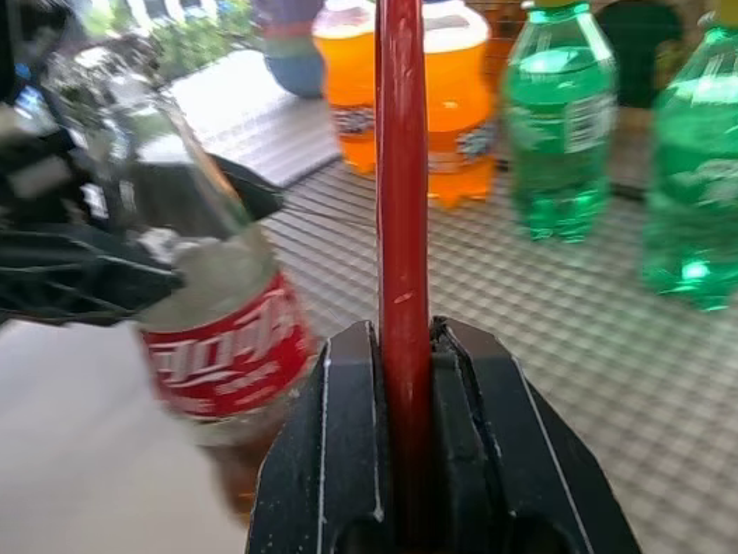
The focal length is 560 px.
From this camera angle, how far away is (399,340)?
0.076 meters

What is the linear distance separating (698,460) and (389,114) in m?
0.222

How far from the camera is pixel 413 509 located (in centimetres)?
7.1

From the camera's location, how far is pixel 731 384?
25.8cm

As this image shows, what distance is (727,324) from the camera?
11.32 inches

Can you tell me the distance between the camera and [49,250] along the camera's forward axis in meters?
0.147

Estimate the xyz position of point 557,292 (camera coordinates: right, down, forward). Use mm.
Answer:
(109, 9, 324)

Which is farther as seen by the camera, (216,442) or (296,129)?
(296,129)

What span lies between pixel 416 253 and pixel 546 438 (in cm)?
3.0

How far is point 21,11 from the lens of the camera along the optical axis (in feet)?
0.586

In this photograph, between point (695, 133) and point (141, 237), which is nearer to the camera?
point (141, 237)

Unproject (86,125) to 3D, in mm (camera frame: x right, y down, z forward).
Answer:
(-75, -40, 144)

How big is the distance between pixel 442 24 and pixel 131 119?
0.255 m

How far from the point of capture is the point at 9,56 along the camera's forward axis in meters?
0.171

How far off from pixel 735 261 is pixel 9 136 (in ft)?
1.044

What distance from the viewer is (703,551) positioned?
201mm

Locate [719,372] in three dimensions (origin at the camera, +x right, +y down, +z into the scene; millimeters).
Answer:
(165, 45, 265)

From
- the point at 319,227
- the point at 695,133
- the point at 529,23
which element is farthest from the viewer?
the point at 319,227

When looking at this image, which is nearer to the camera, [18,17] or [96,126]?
[96,126]

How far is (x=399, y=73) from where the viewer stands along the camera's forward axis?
3.23 inches

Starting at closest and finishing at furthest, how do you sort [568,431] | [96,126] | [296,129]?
[568,431] < [96,126] < [296,129]

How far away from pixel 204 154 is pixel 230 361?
0.060 meters

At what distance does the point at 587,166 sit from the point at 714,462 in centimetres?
16.8
